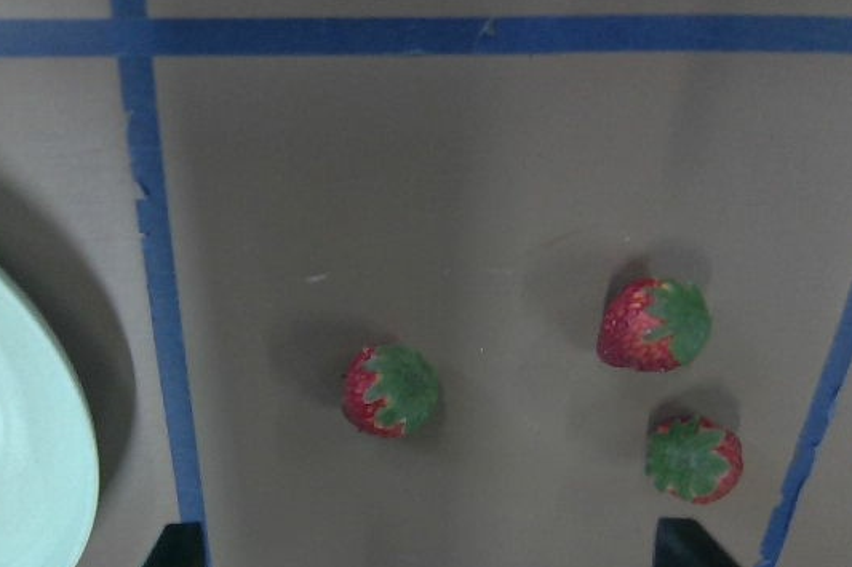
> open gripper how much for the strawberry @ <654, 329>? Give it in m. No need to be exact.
Close to 0.03 m.
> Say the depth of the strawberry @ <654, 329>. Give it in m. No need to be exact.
That's 0.23 m.
